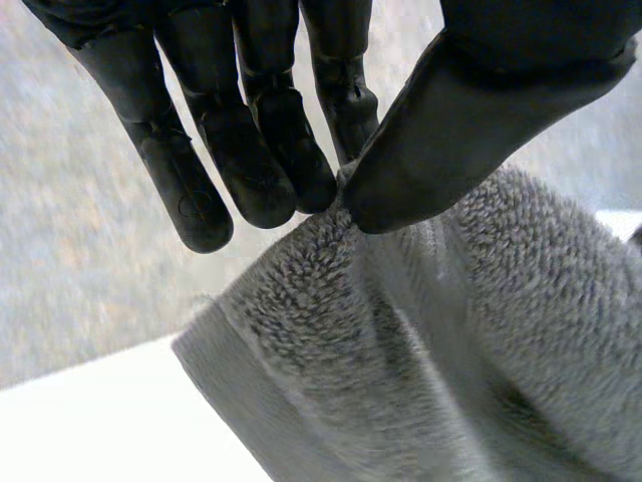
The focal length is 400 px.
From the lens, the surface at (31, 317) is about 50 centimetres away.
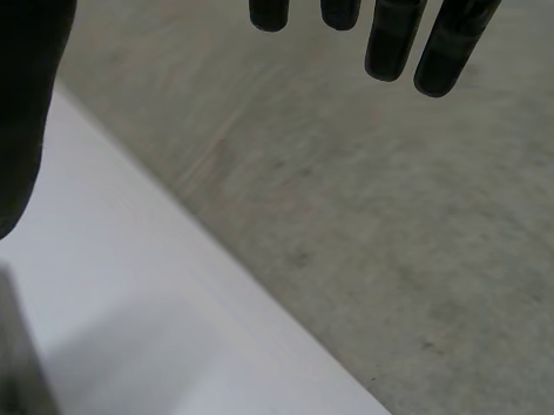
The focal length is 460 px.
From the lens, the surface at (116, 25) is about 69 centimetres away.
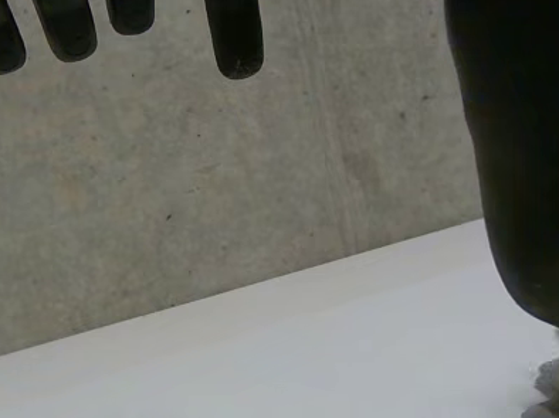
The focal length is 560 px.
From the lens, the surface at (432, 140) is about 72 centimetres away.
